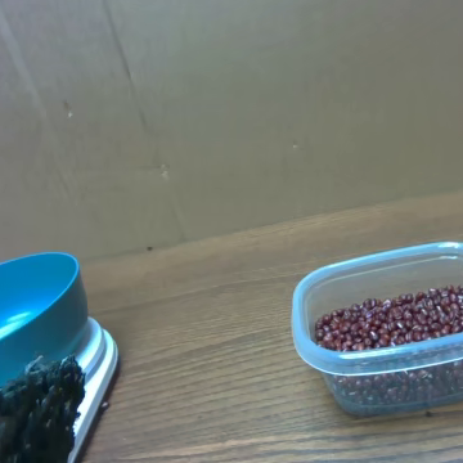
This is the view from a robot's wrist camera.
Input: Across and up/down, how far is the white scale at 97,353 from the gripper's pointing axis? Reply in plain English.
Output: The sideways and vertical offset from the gripper's axis to the white scale at 97,353 is 17.6 centimetres to the left and 18.6 centimetres down.
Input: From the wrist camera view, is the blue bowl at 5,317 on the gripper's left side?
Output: Yes.
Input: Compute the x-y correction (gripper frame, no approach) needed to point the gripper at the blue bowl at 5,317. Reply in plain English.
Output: In the gripper frame, pointing the fingers straight at the blue bowl at 5,317 calls for a shift of 29.1 centimetres to the left and 18.5 centimetres down.
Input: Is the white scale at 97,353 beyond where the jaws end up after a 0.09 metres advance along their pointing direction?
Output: Yes.
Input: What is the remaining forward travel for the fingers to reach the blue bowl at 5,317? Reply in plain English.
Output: Moving straight along its axis, the tool tip reaches the level of the blue bowl at 5,317 after 27.2 centimetres.
